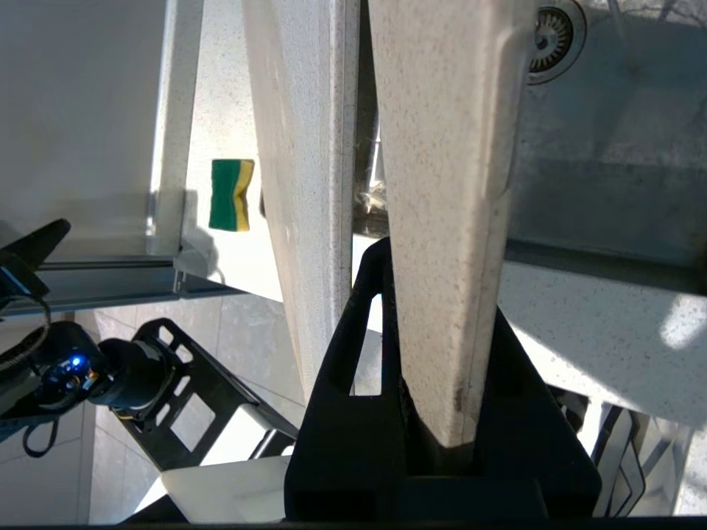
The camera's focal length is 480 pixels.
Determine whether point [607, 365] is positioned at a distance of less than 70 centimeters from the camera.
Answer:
Yep
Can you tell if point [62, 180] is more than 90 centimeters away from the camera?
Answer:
Nope
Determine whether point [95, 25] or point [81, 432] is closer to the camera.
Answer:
Point [95, 25] is in front.
